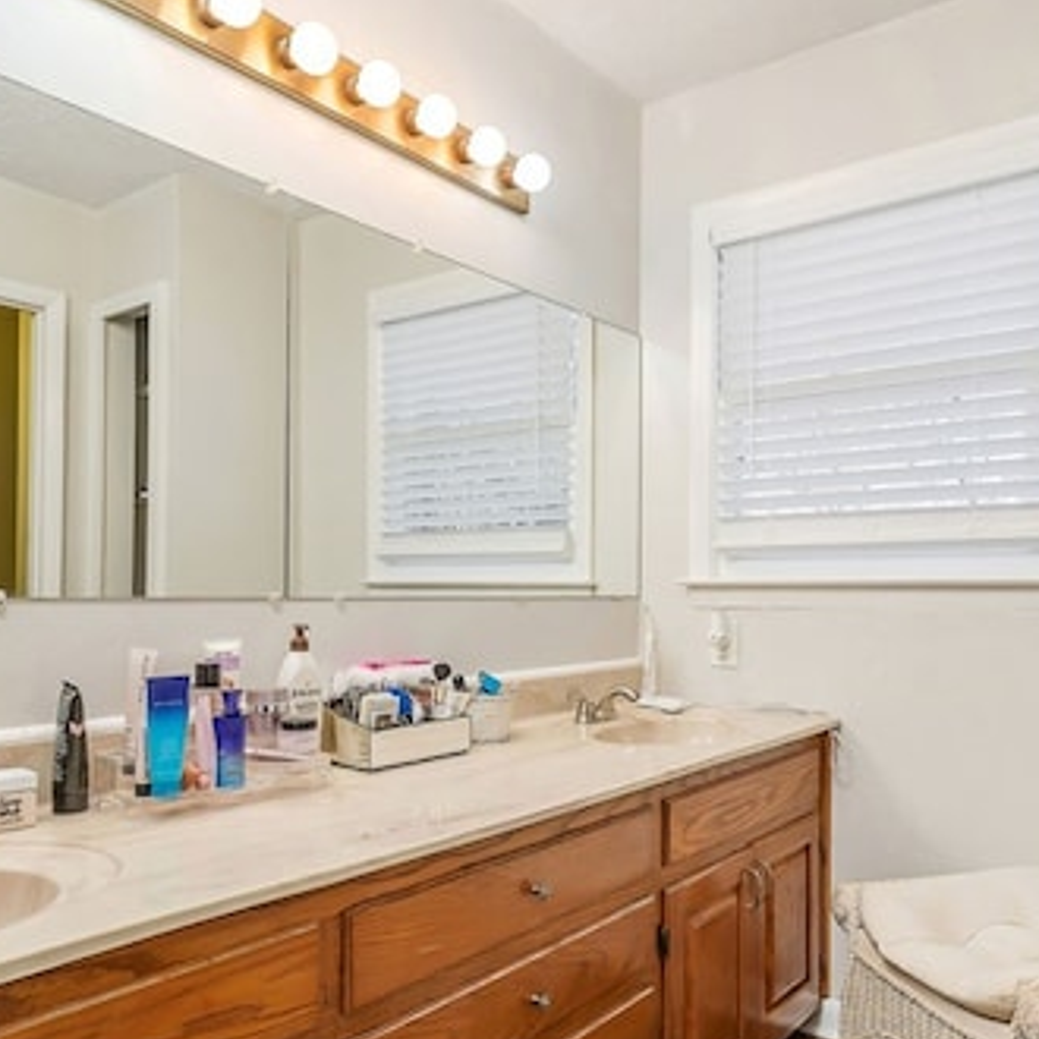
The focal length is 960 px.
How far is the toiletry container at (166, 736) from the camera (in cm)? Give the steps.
Edge pixels: (168, 674), (164, 798)
True size: about 18.1 cm
Apparent size = sqrt((168 - 164)^2 + (798 - 674)^2) = 124 px
Depth = focal length * true size / apparent size = 960 * 18.1 / 124 = 140.1 cm
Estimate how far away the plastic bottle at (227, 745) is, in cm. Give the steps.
Edge pixels: (228, 689), (231, 790)
True size: about 15.4 cm
Apparent size = sqrt((231 - 228)^2 + (790 - 689)^2) = 101 px
Depth = focal length * true size / apparent size = 960 * 15.4 / 101 = 146.4 cm
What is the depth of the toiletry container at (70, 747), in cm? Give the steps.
Edge pixels: (71, 682), (70, 813)
True size: about 18.6 cm
Apparent size = sqrt((71 - 70)^2 + (813 - 682)^2) = 131 px
Depth = focal length * true size / apparent size = 960 * 18.6 / 131 = 136.3 cm
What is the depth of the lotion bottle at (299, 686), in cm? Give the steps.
Edge pixels: (299, 623), (299, 749)
True size: about 22.0 cm
Apparent size = 749 - 623 = 126 px
Depth = focal length * true size / apparent size = 960 * 22.0 / 126 = 167.6 cm
